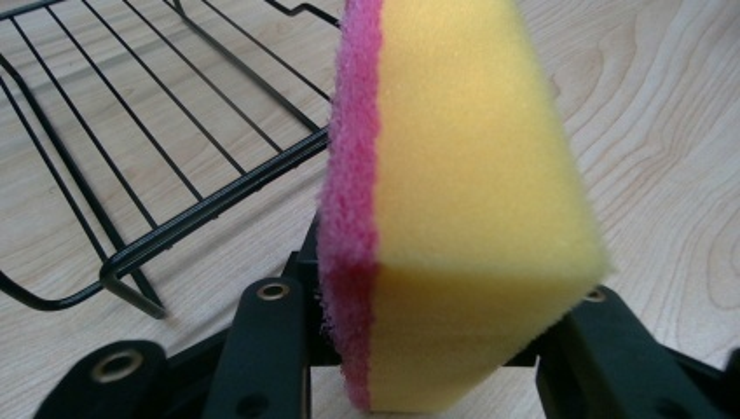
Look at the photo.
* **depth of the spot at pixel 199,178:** 19 cm.
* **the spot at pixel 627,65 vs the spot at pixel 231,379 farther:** The spot at pixel 627,65.
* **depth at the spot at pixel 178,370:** 6 cm.
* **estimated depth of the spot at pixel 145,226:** 17 cm.
